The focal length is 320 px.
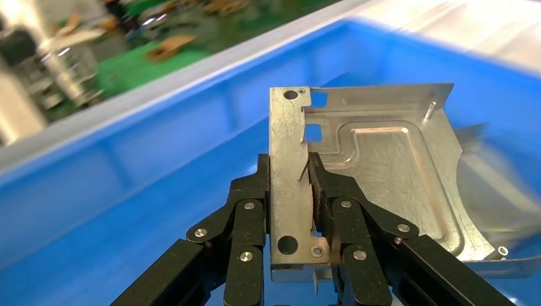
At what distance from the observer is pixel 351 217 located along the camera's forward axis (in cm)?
11.3

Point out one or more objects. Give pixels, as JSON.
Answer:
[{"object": "blue tray", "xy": [139, 190]}]

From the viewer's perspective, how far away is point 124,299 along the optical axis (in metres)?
0.080

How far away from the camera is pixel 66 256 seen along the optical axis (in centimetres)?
28.0

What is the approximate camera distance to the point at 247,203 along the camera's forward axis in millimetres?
123

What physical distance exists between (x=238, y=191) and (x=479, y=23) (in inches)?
23.09

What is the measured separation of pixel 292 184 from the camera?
0.506 feet

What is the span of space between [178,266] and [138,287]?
1.2cm

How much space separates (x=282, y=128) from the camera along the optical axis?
0.175 metres

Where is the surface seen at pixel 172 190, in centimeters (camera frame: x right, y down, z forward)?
(-10.0, 3.8, 32.2)

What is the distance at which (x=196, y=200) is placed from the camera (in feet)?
1.015

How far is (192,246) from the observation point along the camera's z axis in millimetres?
100

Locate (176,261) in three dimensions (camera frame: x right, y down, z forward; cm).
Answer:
(-2.8, 3.2, 9.3)
